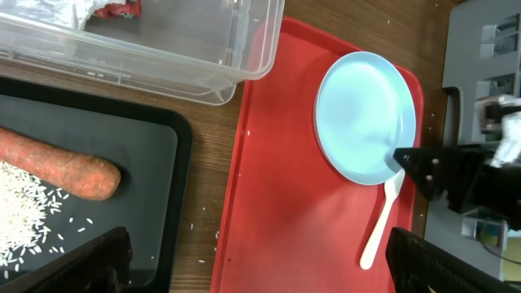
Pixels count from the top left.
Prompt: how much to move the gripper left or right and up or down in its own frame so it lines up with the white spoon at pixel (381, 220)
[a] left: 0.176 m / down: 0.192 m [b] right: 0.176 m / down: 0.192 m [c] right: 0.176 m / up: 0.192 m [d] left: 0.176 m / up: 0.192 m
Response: [b] right: 0.176 m / down: 0.192 m

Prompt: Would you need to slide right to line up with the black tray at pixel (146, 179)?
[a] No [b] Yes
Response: [a] No

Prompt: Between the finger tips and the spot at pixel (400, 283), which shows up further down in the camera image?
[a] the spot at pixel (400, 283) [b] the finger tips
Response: [a] the spot at pixel (400, 283)

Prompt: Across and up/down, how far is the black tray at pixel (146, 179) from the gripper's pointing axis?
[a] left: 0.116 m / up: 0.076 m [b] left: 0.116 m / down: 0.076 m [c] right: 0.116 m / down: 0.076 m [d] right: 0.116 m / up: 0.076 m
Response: [b] left: 0.116 m / down: 0.076 m

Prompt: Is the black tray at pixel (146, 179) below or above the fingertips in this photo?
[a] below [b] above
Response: [b] above

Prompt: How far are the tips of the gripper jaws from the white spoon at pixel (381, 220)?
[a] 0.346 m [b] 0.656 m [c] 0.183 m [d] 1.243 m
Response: [a] 0.346 m

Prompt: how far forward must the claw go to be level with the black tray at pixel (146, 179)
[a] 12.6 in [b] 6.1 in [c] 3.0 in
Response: [b] 6.1 in

